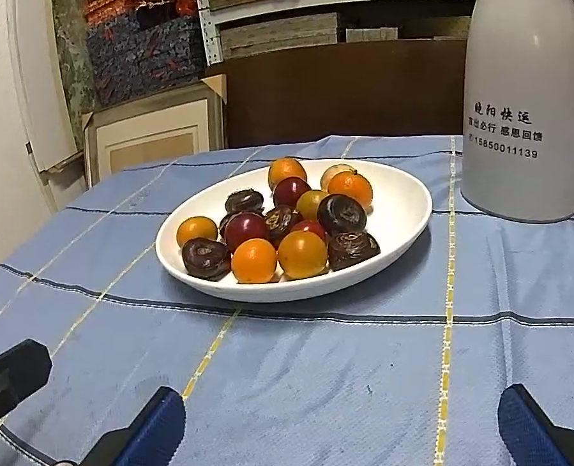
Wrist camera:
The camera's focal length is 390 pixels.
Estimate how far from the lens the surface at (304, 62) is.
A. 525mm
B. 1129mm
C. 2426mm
B
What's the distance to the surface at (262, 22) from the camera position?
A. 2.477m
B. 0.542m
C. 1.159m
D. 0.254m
C
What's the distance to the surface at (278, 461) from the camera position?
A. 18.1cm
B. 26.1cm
A
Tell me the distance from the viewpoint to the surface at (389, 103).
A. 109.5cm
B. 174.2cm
A
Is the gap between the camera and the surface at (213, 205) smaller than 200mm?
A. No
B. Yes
A
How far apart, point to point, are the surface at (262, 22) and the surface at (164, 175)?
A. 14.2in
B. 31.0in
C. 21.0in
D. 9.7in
B
